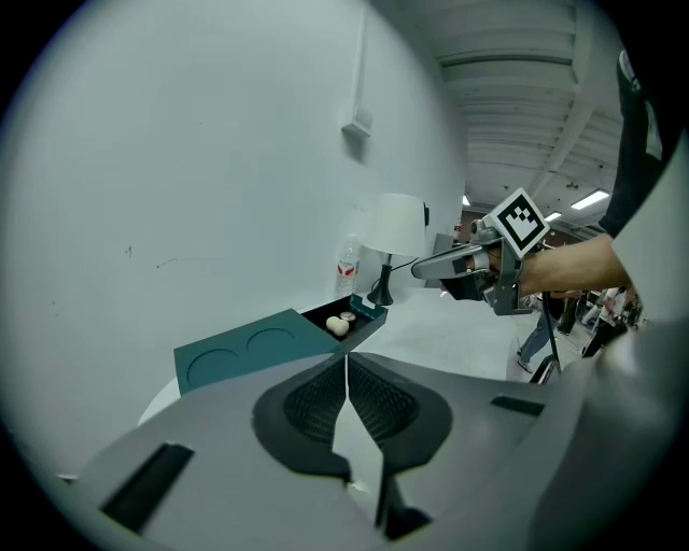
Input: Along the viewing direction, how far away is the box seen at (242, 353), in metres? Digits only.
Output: 0.211
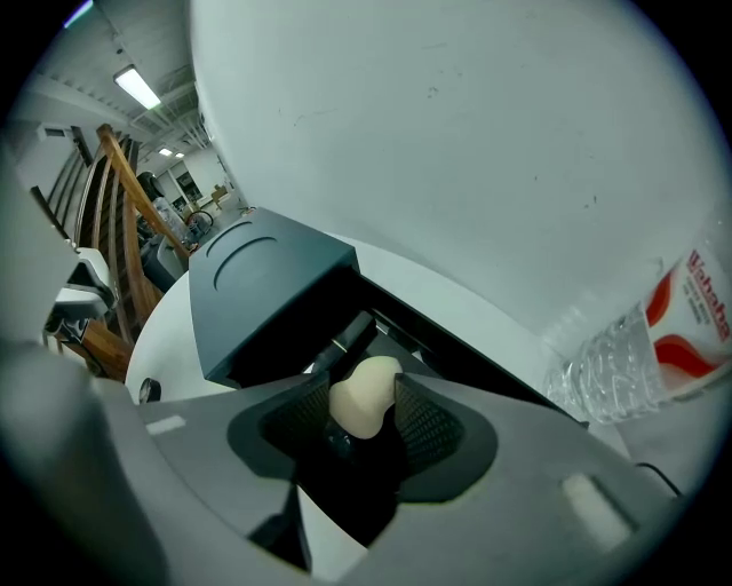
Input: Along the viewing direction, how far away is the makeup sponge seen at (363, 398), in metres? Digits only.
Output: 0.098
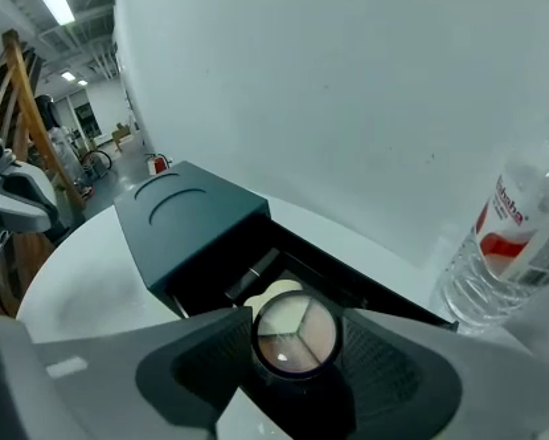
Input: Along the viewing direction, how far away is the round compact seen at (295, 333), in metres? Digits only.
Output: 0.095
